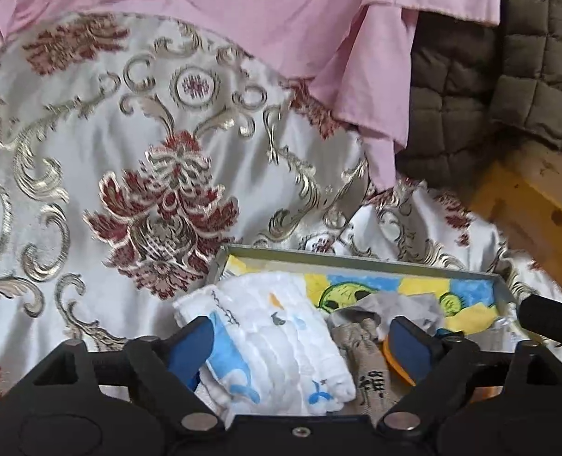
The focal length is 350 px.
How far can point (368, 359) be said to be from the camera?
237 mm

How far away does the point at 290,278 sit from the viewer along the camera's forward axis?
0.289 meters

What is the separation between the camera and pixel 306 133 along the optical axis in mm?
440

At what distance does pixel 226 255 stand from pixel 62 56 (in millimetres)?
335

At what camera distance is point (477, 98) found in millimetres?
520

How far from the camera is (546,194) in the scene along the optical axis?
1.437ft

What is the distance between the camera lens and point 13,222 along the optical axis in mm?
254

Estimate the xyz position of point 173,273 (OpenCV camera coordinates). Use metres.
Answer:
(-0.110, 0.045, 0.338)

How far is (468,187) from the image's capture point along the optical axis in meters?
0.564

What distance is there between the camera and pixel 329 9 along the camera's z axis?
0.669 m

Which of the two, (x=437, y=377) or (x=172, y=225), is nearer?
(x=437, y=377)

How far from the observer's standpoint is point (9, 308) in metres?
0.218

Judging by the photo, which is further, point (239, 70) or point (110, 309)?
point (239, 70)

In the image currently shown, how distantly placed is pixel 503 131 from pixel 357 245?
0.359 m

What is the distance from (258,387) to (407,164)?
1.658 feet

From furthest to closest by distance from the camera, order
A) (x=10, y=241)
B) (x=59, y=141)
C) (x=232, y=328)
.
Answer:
(x=59, y=141) → (x=10, y=241) → (x=232, y=328)

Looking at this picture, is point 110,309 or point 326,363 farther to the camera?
point 110,309

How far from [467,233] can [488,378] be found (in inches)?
16.49

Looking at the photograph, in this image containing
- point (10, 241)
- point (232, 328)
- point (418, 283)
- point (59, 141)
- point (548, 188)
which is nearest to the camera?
point (232, 328)

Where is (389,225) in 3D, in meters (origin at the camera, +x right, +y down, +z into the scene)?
(0.152, -0.005, 0.467)

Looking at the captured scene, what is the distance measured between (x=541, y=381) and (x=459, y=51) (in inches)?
24.70

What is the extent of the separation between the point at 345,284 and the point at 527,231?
0.340 metres

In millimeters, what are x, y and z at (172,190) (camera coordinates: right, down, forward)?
(-115, -40, 355)
